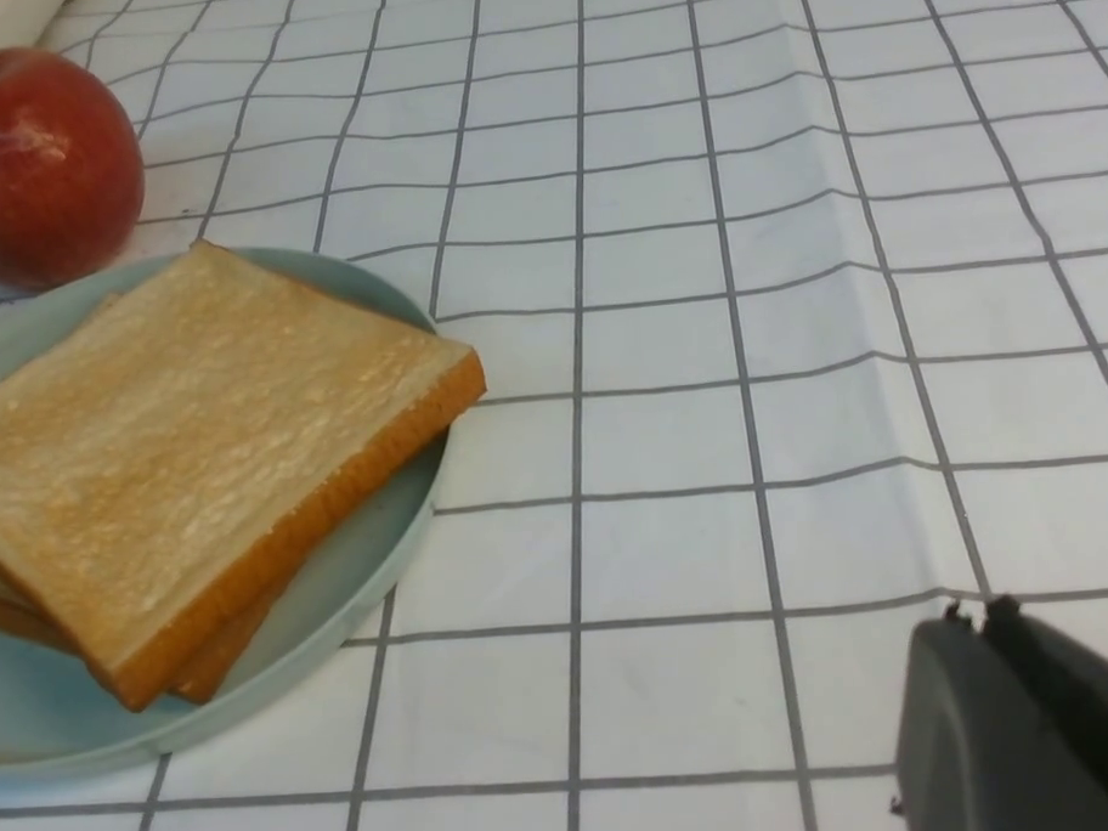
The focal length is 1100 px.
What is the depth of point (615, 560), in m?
0.274
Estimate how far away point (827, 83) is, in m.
0.412
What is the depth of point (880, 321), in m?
0.318
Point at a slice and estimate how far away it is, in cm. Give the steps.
Location: (147, 473)
Opposite edges: (11, 586), (335, 297)
Size in the image = √((335 − 11)² + (586 − 297)²) = 434 px
Physical size ≈ 11.1 cm
Depth = focal length × physical size / size in the image = 1100 × 11.1 / 434 = 28.1 cm
